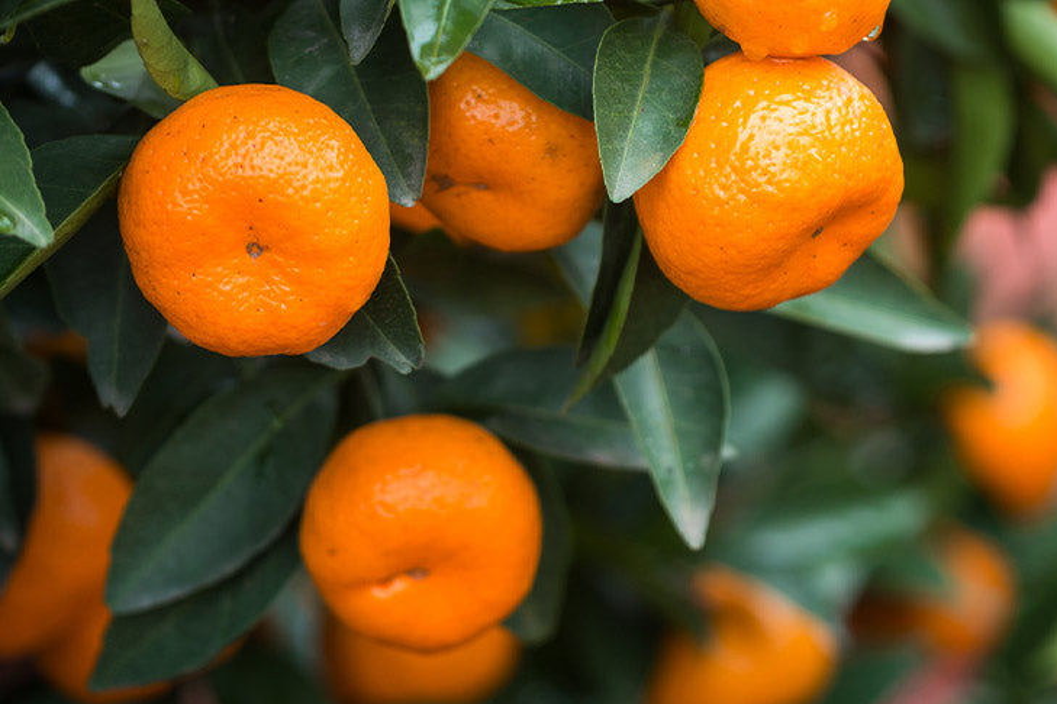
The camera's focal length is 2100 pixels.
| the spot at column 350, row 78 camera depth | 417 mm |
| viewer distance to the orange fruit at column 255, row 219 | 386 mm |
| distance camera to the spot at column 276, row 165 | 384 mm |
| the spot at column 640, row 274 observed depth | 424 mm |
